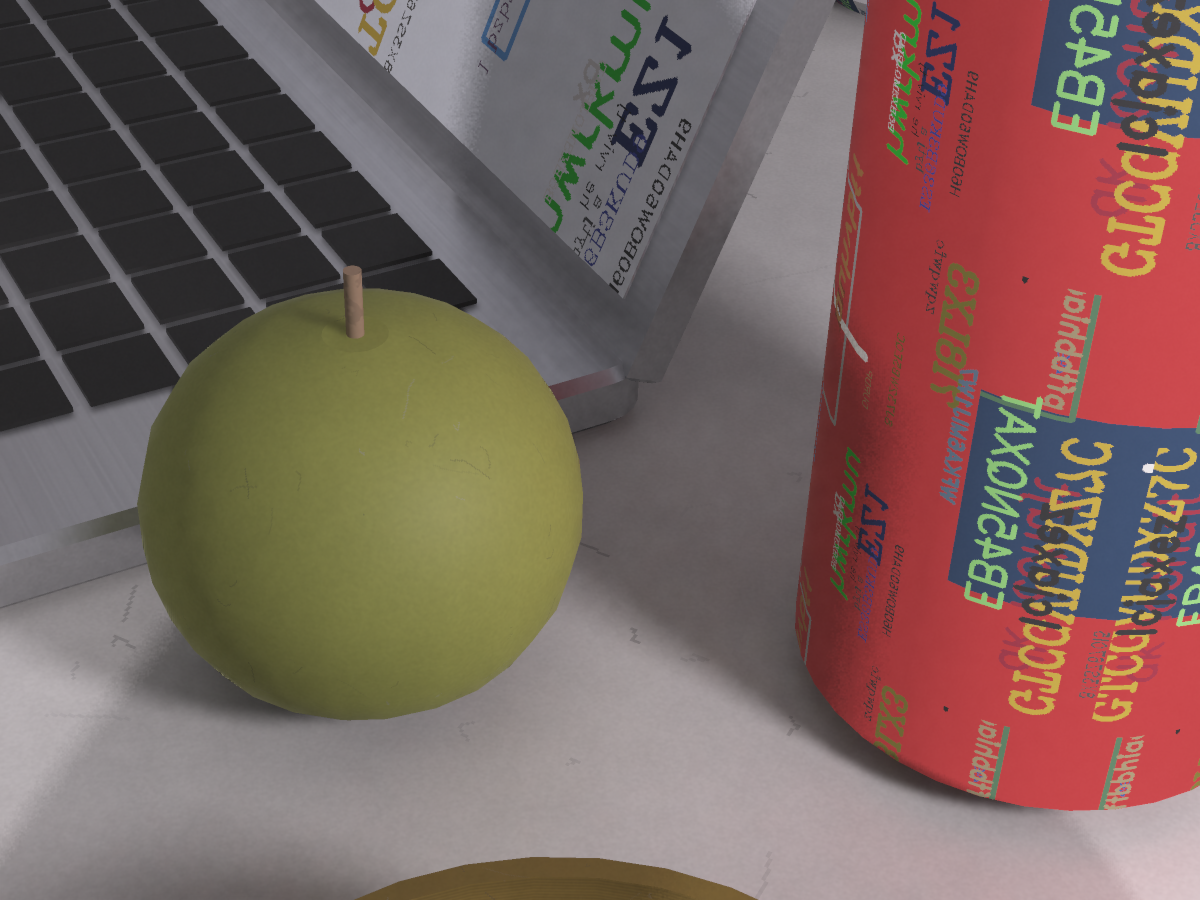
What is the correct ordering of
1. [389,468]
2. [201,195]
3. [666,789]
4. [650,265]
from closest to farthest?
[389,468] → [666,789] → [650,265] → [201,195]

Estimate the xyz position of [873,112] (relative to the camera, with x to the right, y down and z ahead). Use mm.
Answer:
(34, -42, 249)

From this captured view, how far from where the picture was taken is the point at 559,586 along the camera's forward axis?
28.7 centimetres

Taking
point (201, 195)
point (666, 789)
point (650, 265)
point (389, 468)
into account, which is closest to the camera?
point (389, 468)

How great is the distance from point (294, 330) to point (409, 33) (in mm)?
159

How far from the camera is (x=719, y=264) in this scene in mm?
408

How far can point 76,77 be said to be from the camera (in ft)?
1.442

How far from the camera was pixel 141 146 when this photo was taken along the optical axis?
415 millimetres

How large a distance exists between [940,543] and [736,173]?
0.101 meters

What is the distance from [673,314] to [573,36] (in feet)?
0.198

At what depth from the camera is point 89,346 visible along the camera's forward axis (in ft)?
1.168

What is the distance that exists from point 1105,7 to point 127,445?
0.184 metres

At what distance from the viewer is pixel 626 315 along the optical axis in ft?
1.173

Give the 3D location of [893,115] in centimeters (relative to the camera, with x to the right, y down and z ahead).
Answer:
(3.5, -4.0, 24.4)

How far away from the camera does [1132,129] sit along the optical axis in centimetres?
22.1

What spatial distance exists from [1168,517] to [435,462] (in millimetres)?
94

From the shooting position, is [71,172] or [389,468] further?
[71,172]

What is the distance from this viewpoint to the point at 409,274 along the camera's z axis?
377 mm

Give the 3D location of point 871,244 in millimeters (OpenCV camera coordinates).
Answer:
(34, -26, 256)

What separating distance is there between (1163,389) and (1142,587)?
31mm

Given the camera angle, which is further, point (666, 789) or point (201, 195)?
point (201, 195)

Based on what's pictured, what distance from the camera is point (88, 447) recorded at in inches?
13.09

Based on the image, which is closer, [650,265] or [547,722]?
[547,722]
